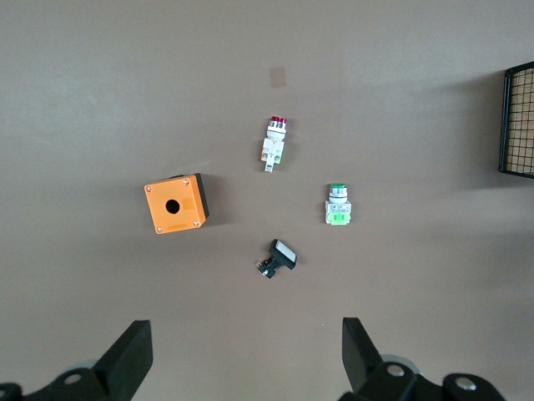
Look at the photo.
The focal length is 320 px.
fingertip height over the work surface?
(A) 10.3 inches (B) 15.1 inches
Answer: B
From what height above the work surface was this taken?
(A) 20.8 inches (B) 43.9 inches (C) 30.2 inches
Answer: A
